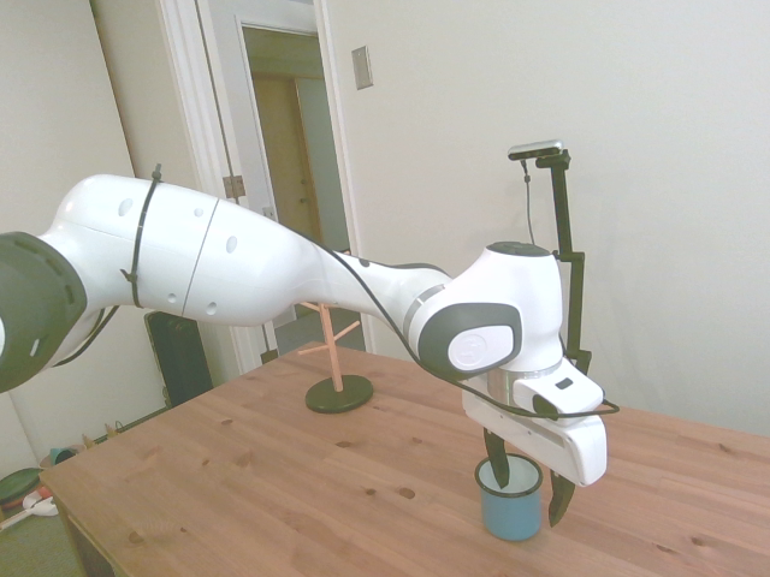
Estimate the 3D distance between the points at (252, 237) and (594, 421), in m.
0.39
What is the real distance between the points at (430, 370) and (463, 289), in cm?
8.9
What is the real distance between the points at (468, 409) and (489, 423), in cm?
3.9
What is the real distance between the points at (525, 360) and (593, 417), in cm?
9.2
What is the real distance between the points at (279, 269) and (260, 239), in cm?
3.0
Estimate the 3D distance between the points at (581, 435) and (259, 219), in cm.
37.9
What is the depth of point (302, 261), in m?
0.44
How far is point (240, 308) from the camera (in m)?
0.39
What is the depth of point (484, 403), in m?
0.61
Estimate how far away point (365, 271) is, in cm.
54.4
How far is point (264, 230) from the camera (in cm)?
39.7
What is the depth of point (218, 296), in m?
0.38
